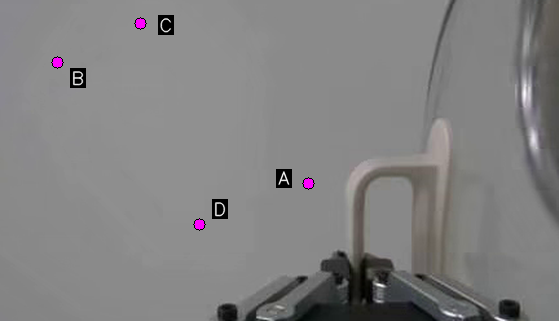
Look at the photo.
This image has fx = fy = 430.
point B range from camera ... 0.539 m
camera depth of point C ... 0.517 m
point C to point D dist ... 0.247 m
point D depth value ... 0.542 m
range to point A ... 0.516 m
